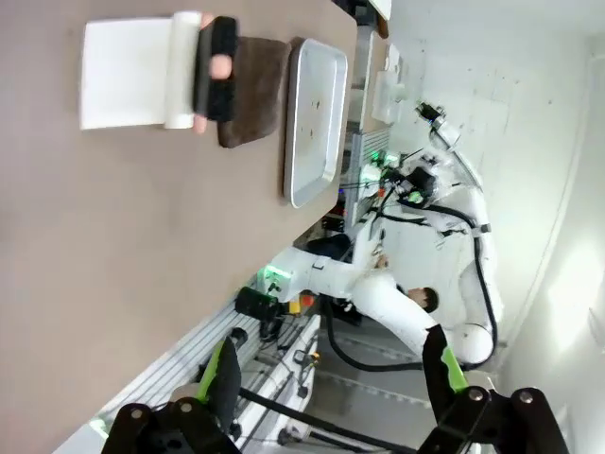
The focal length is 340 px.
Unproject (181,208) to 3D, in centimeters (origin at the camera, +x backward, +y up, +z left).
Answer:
(-44.5, 3.2, 16.3)

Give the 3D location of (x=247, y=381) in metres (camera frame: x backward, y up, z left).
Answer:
(-1.025, -0.480, 0.177)

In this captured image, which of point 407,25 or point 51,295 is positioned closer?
point 51,295

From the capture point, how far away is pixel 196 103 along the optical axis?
27.9 cm

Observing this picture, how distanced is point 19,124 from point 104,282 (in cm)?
20.0

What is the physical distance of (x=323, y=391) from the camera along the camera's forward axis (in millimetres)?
3099

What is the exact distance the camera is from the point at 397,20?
10.482 feet

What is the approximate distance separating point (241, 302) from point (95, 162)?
69.6cm

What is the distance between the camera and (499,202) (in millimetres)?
3238

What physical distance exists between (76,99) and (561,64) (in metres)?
4.031

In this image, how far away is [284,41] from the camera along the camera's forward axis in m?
0.564

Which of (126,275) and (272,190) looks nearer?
(126,275)

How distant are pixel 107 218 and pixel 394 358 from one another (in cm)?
365.7

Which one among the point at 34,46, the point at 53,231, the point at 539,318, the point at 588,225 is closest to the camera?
the point at 34,46

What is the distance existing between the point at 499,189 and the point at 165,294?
142.24 inches

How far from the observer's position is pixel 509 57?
2784 millimetres

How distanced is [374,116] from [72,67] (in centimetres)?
195.0

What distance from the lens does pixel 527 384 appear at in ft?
8.578

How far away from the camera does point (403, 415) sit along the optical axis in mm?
2809

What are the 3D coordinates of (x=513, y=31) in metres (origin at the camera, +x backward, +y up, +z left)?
(-2.666, 2.097, -2.212)

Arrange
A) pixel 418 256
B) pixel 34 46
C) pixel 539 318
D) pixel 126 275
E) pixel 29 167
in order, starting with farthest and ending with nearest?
pixel 418 256 → pixel 539 318 → pixel 126 275 → pixel 29 167 → pixel 34 46

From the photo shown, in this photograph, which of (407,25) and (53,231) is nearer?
(53,231)

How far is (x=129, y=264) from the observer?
1.229ft
